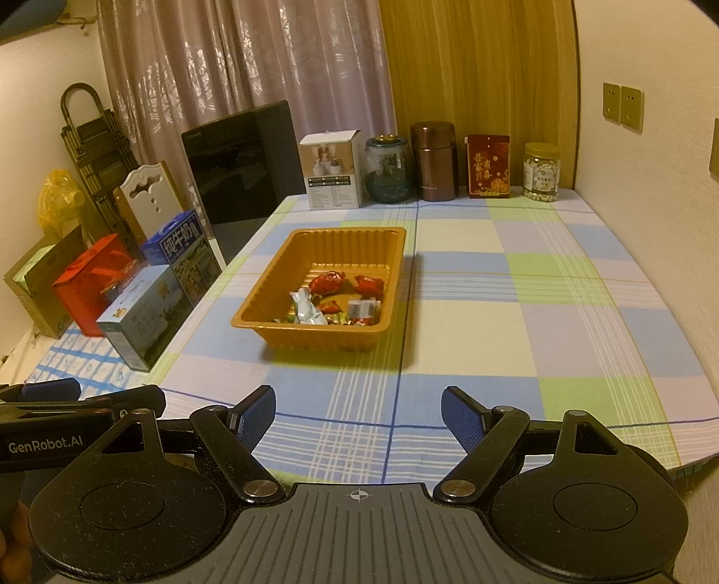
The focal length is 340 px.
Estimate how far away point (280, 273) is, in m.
0.551
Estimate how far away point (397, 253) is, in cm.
52.5
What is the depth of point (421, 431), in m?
0.348
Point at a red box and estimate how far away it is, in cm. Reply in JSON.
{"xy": [101, 266], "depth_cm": 99.6}
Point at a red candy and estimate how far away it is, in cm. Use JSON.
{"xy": [328, 282], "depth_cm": 55.1}
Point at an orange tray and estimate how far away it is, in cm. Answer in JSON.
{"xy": [370, 252], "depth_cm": 61.3}
